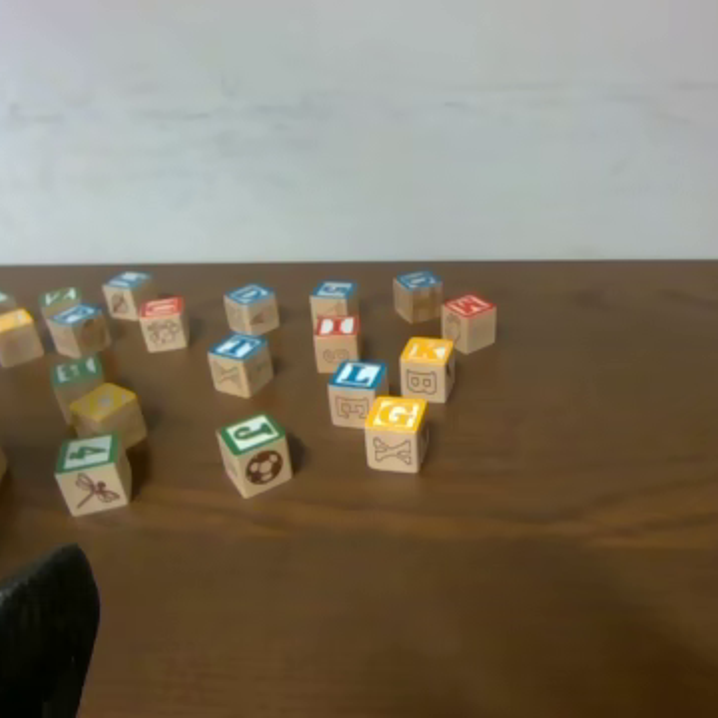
Query: Which direction, left or right as seen by the camera, moves the pale block near (250, 439) horizontally farther from the yellow block near (397, 415)?
Result: Left
Query: Would a leftward sideways sweep of the gripper, in the camera's view, be the direction that could clip the pale block near (250, 439)?
Result: Yes
